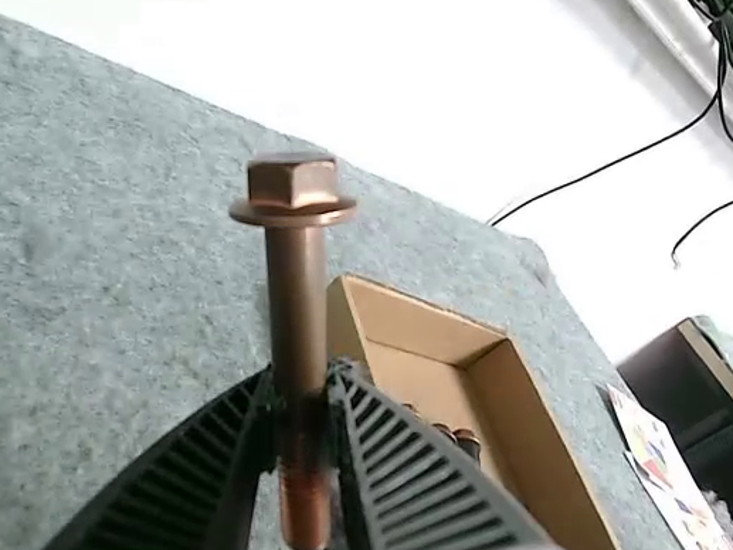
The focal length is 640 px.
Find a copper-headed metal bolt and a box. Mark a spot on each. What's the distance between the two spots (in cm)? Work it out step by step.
Copper-headed metal bolt: pixel (295, 200), depth: about 10.2 cm
Box: pixel (443, 363), depth: about 43.2 cm
Offset across the image: about 10.6 cm
Depth offset = 43.2 - 10.2 = 33.0 cm
Total distance = sqrt(offset across the image^2 + depth offset^2) = sqrt(10.6^2 + 33.0^2) = 34.7 cm
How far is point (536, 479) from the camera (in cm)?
38.5
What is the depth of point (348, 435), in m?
0.103
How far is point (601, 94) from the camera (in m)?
0.620
